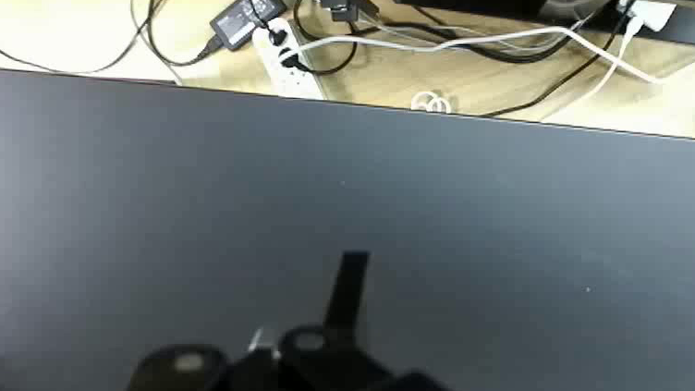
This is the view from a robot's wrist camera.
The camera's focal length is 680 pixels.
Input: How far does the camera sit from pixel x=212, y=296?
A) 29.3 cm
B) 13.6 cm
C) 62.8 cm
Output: C)
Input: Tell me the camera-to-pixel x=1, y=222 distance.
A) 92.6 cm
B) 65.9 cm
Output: B)
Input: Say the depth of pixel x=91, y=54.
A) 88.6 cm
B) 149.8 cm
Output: B)
